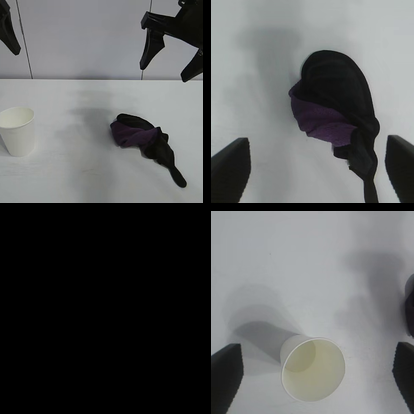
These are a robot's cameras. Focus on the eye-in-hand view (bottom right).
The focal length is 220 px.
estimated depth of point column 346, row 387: 0.341 metres.
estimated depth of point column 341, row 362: 0.260 metres.
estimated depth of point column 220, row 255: 0.276 metres.
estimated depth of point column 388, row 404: 0.364 metres.
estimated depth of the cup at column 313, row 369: 0.309 metres.
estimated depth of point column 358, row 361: 0.345 metres.
